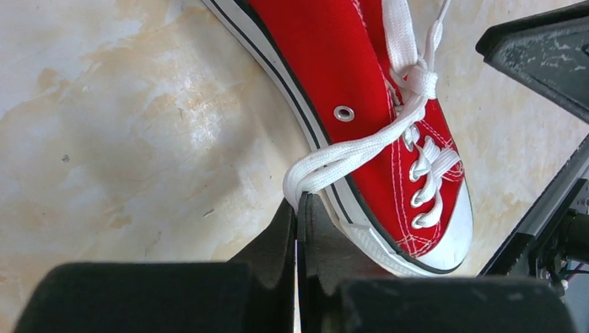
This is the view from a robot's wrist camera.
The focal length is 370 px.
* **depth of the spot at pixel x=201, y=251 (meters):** 0.159
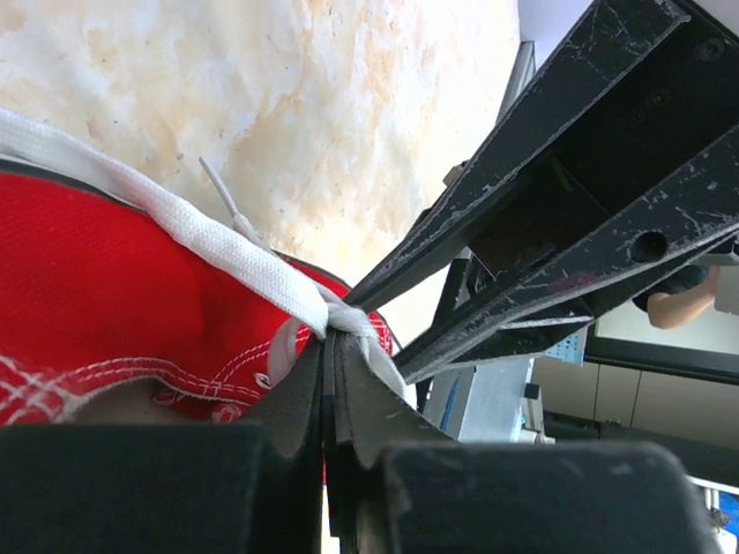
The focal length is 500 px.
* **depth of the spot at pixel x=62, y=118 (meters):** 0.122
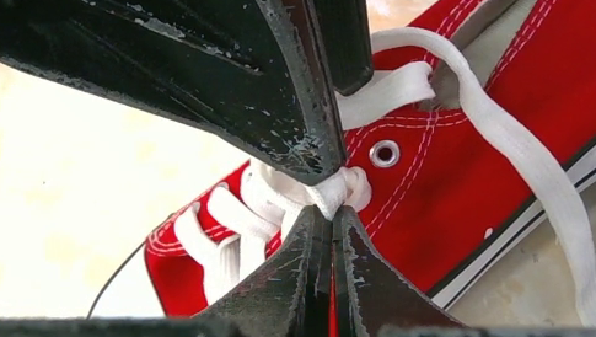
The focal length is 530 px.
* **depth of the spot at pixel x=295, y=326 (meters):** 0.072
